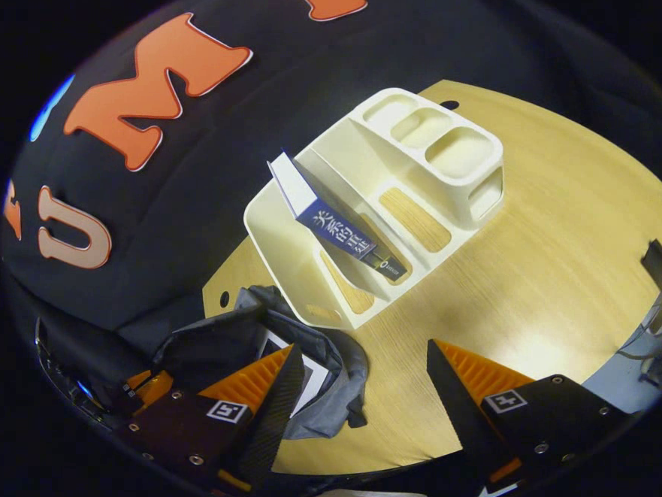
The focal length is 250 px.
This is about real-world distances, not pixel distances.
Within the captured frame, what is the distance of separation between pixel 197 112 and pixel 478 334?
66.8 centimetres

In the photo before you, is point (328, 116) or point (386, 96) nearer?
point (386, 96)

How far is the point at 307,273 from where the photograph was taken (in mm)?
425

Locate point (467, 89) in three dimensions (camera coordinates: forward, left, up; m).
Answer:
(0.434, -0.352, 0.494)

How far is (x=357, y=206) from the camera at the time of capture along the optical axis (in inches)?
18.59

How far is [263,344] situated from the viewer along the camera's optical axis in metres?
0.423

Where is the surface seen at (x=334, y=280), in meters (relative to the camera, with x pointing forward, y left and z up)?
(0.452, -0.007, -0.069)

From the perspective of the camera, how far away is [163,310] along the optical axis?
31.37 inches

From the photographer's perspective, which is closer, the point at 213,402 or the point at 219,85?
the point at 213,402

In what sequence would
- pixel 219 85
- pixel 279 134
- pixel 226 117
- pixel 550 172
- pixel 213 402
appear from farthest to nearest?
pixel 279 134, pixel 226 117, pixel 219 85, pixel 550 172, pixel 213 402

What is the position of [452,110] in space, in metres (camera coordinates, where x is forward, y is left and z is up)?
(0.438, -0.284, 0.384)

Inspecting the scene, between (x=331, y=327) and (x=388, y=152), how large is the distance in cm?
30.6

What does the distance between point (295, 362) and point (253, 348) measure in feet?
1.110

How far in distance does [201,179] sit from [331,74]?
412mm

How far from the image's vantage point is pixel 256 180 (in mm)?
587

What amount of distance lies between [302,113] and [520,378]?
0.615 meters

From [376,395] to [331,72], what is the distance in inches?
28.89

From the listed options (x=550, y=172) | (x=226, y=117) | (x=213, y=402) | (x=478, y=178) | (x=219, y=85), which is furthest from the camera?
(x=226, y=117)

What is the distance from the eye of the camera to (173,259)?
65.2cm

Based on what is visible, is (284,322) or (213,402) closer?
(213,402)

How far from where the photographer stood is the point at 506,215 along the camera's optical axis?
11.81 inches

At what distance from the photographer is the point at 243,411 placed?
0.067m

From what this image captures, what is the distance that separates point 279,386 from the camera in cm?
9.6
